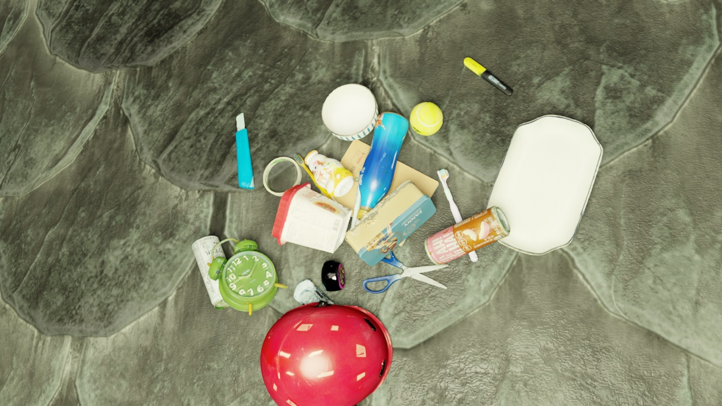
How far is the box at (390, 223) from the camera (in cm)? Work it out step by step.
Edges: (358, 256), (427, 195)
True size ~ 17.2 cm
Size in the image = sqrt((427 - 358)**2 + (256 - 195)**2) = 92 px
Focal length ~ 520 px
Depth = focal length * true size / size in the image = 520 * 17.2 / 92 = 97.2 cm
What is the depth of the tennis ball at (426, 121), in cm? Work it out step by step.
Edges: (409, 118), (443, 118)
True size ~ 6.8 cm
Size in the image = 443 - 409 = 34 px
Depth = focal length * true size / size in the image = 520 * 6.8 / 34 = 104.0 cm
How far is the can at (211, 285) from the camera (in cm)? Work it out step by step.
Edges: (203, 236), (227, 307)
True size ~ 15.4 cm
Size in the image = sqrt((227 - 203)**2 + (307 - 236)**2) = 75 px
Depth = focal length * true size / size in the image = 520 * 15.4 / 75 = 106.8 cm
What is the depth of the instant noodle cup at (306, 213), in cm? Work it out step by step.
Edges: (277, 209), (347, 228)
True size ~ 14.0 cm
Size in the image = sqrt((347 - 277)**2 + (228 - 209)**2) = 73 px
Depth = focal length * true size / size in the image = 520 * 14.0 / 73 = 99.7 cm
